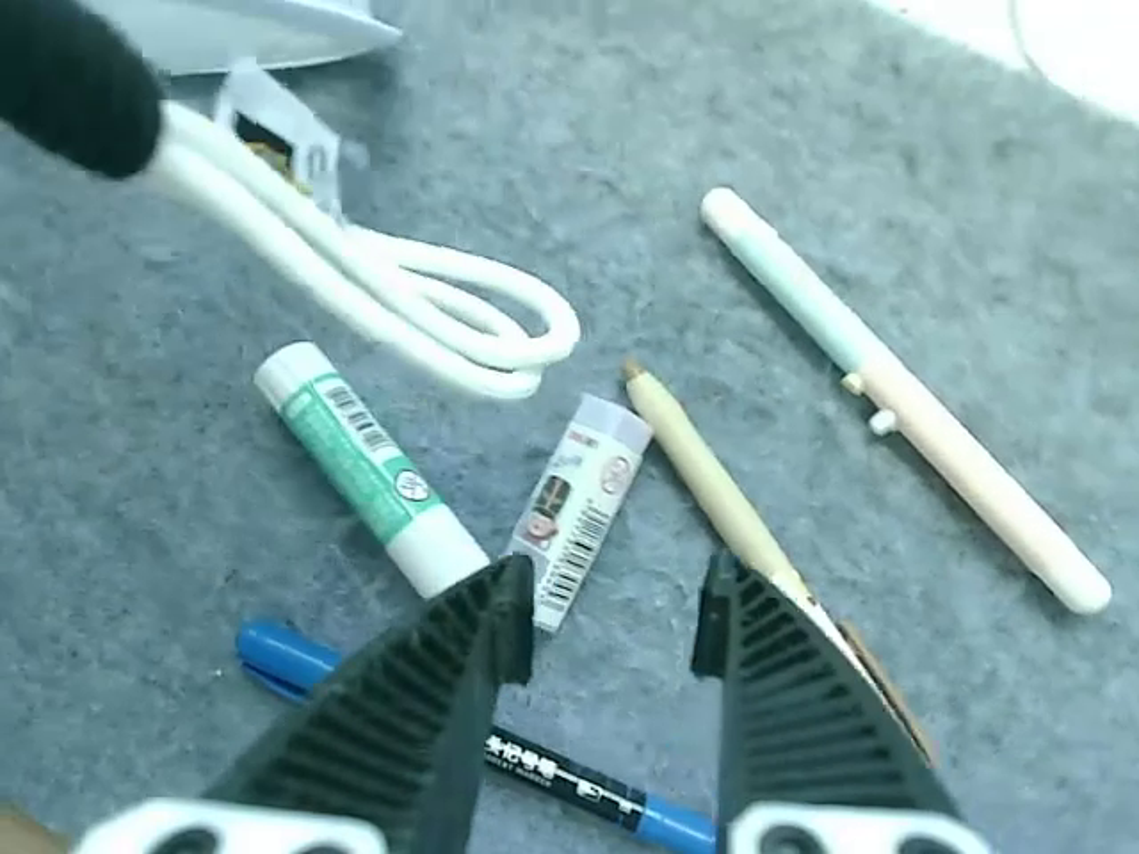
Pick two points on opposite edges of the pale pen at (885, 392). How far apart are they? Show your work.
Real size ≈ 14.4 cm
Edge pixels: (702, 202), (1095, 611)
Apparent size = √((1095 − 702)² + (611 − 202)²) = 567 px
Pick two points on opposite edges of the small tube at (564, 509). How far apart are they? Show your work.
Real size ≈ 2.2 cm
Edge pixels: (532, 493), (608, 531)
Apparent size = √((608 − 532)² + (531 − 493)²) = 85 px
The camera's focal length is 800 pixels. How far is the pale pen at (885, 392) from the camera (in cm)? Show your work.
Distance from the camera = focal length × real size / apparent size = 800 × 14.4 / 567 = 20.3 cm
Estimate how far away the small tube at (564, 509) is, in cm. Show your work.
Distance from the camera = focal length × real size / apparent size = 800 × 2.2 / 85 = 20.7 cm
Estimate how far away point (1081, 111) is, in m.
0.22
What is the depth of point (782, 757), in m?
0.09
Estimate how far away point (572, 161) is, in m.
0.24
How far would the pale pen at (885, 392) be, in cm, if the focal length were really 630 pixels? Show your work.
Distance from the camera = focal length × real size / apparent size = 630 × 14.4 / 567 = 16.0 cm
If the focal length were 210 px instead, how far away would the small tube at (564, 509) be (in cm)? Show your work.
Distance from the camera = focal length × real size / apparent size = 210 × 2.2 / 85 = 5.4 cm
